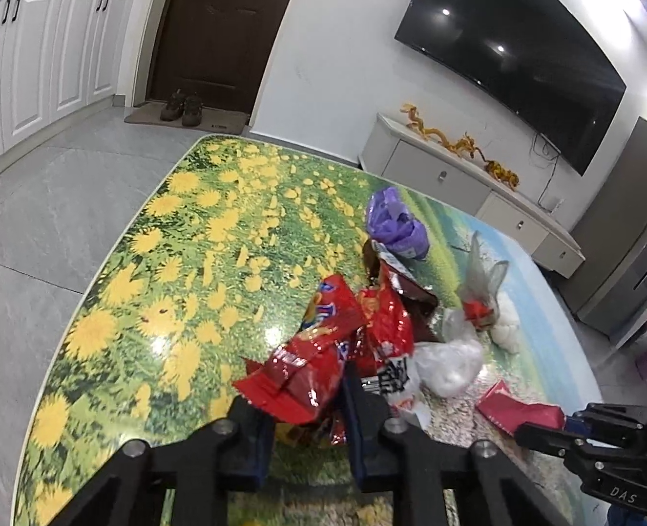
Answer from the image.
Question: Which is further off, the red snack bag at (315, 353) or point (503, 163)? Answer in a sentence.
Answer: Of the red snack bag at (315, 353) and point (503, 163), the camera is farther from point (503, 163).

Question: is point (328, 74) further away than 1.6 m from cam
Yes or no?
Answer: no

Question: What distance separates point (359, 99) from the camera? Answer in a sentence.
Answer: Seen from the camera, point (359, 99) lies at a depth of 1.37 m.

Question: How far away does point (125, 134) sit from the point where this was shot? Answer in a sentence.
Answer: Measured from the camera, point (125, 134) is 1.27 m away.

Question: From the camera, how far is point (311, 57)? Answer in a sentence.
Answer: Point (311, 57) appears at a camera distance of 1.23 m.

Question: Between point (416, 369) and point (328, 67), which is further from where the shot was taken? Answer in a sentence.
Answer: Comparing point (328, 67) with point (416, 369), the object at greater depth is point (328, 67).

Question: How far would I have to move to get from point (328, 67) to the red snack bag at (315, 353) in a straight line? Answer in a sentence.
Answer: The real-world distance between point (328, 67) and the red snack bag at (315, 353) is approximately 1.54 m.

